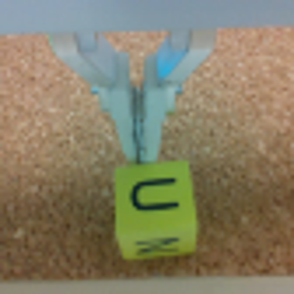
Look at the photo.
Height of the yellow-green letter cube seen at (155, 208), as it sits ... 4.3 cm
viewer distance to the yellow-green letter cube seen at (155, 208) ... 15.7 cm
